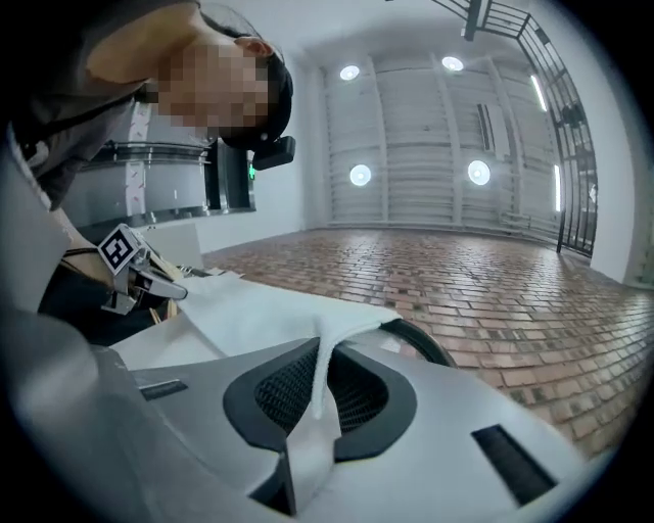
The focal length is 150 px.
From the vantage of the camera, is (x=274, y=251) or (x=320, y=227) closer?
(x=274, y=251)

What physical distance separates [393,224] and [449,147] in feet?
8.824

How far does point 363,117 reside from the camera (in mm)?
3523

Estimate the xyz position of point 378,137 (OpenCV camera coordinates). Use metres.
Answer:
(1.420, -3.409, 3.565)

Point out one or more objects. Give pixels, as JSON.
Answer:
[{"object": "rail", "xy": [421, 340]}, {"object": "cloth", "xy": [317, 388]}]

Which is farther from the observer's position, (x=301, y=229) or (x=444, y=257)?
(x=301, y=229)

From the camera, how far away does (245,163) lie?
2.319 m

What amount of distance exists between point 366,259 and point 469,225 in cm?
414.7

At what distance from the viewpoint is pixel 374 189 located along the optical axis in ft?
13.276

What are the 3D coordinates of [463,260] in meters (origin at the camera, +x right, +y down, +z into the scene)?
(1.120, 0.024, 1.033)

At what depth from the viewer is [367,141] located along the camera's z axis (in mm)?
3717

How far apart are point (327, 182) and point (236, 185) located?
273.3cm

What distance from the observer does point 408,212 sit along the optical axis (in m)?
3.910

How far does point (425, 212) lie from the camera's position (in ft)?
12.178

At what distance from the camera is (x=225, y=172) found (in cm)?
206.4

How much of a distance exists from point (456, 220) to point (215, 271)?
5.061 meters

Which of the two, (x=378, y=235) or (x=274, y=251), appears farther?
(x=378, y=235)

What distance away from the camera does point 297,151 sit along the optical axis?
349.3cm
